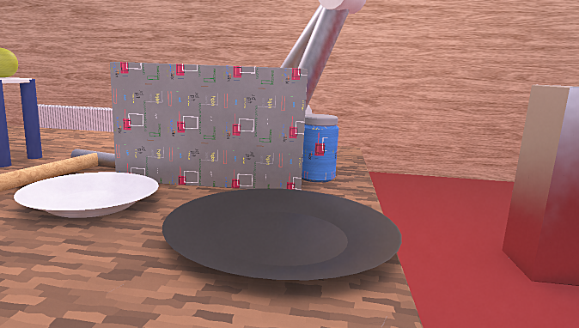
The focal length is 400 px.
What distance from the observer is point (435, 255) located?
194.3cm

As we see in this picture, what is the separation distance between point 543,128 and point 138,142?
5.608 feet

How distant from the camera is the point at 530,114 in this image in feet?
6.06

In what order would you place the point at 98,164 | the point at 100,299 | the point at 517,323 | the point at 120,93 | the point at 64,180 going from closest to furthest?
the point at 100,299 < the point at 64,180 < the point at 120,93 < the point at 98,164 < the point at 517,323

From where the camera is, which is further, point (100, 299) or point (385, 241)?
point (385, 241)

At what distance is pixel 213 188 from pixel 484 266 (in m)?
1.63

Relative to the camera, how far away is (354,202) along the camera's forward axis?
0.55 m

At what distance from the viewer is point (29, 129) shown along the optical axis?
76.4 cm

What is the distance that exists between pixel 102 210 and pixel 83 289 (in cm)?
16.5

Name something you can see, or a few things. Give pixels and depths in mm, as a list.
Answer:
- plate (282, 233): 466 mm
- hammer (5, 181): 567 mm
- jar (319, 148): 688 mm

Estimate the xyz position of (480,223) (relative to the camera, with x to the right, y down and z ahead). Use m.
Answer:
(1.121, 0.352, 2.405)

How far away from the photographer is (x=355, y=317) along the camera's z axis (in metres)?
0.32

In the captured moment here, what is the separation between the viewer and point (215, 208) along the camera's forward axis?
1.692 ft

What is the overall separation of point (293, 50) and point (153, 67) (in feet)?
1.10

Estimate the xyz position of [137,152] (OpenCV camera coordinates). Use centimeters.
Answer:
(-25.1, -1.9, 64.3)

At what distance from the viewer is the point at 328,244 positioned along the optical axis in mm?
444

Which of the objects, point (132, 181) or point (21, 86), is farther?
point (21, 86)

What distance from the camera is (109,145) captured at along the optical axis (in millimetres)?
945
